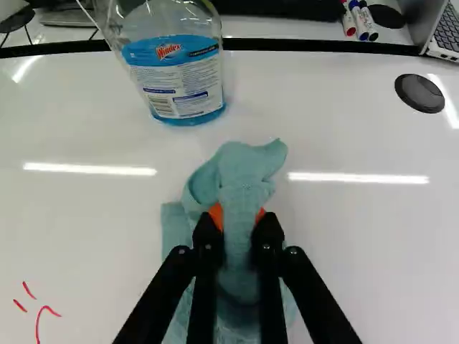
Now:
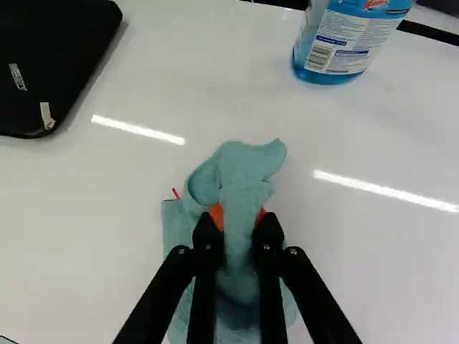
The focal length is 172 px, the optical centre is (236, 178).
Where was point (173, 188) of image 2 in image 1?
[22, 282]
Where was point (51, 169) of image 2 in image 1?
out of view
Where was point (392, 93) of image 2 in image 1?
[263, 120]
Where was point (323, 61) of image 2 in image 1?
[170, 109]
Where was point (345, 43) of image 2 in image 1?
[173, 91]
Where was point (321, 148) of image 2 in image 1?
hidden
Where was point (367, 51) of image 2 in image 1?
[206, 92]
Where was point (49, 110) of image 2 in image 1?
out of view
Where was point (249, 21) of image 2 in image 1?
[116, 72]
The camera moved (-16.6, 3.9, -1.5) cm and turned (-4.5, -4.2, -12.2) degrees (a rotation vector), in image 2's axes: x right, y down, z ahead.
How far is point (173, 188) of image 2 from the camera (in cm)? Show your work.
In image 1: (22, 282)
Lens distortion: too large to triangulate
Estimated depth ≈ 22.1 cm
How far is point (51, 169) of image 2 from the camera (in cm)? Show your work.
In image 1: out of view, so can't triangulate
Estimated depth ≈ 22.8 cm
